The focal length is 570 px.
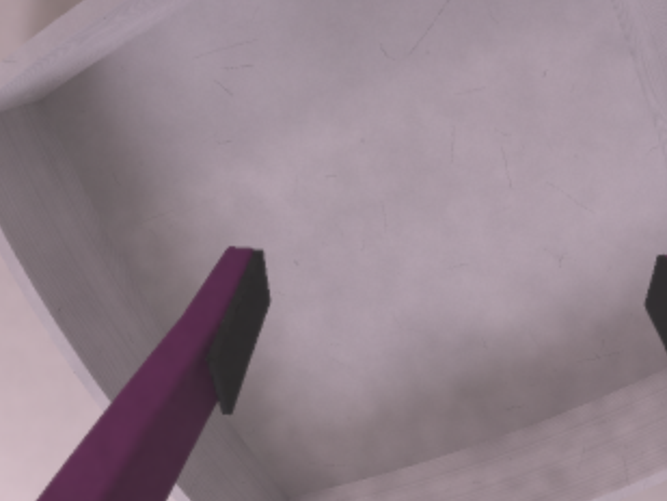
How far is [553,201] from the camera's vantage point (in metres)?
0.16

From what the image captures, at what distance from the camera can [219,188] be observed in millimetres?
169

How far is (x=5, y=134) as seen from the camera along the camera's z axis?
0.15 m

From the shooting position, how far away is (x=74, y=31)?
11.3 cm

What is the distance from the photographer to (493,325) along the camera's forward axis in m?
0.17

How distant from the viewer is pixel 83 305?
0.519ft

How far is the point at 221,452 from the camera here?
0.630ft
